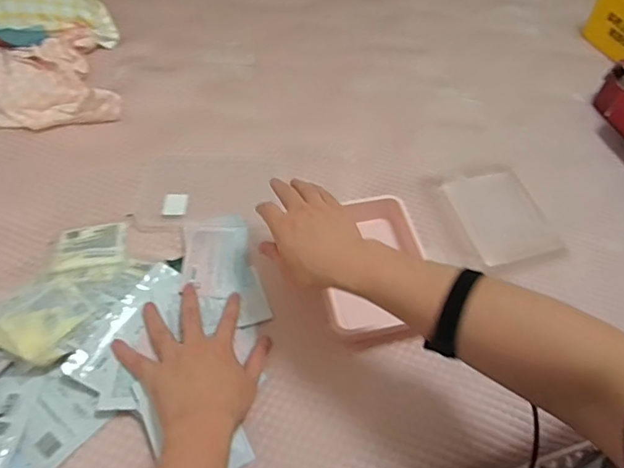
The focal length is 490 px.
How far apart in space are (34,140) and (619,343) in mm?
852

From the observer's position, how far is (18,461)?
541mm

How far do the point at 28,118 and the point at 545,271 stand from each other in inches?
33.20

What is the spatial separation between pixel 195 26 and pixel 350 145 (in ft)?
1.571

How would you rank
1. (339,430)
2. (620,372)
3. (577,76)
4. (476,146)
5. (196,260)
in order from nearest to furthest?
(620,372) < (339,430) < (196,260) < (476,146) < (577,76)

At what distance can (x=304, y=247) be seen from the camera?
1.657 ft

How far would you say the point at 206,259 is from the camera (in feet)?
2.219

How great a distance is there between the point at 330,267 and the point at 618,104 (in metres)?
0.693

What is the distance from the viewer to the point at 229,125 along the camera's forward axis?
0.824m

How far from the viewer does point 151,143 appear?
0.811 metres

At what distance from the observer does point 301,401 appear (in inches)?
22.53

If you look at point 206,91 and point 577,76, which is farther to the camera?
point 577,76

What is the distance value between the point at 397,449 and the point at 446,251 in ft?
0.902

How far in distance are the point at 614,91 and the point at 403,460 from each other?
74.3 cm

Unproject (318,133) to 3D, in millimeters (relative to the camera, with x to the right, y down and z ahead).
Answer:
(13, -171, 811)

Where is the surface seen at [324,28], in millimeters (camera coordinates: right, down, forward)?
(28, -452, 1037)

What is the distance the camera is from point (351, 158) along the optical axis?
78.9cm

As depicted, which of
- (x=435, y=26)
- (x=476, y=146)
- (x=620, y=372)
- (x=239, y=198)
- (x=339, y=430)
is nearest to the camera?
(x=620, y=372)

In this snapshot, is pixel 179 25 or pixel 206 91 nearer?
pixel 206 91

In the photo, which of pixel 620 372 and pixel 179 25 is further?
pixel 179 25

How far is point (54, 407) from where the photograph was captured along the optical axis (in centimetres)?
57.1

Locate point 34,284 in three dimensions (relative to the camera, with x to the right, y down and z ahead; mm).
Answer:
(-343, 60, 665)

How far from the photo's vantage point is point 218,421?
0.486m
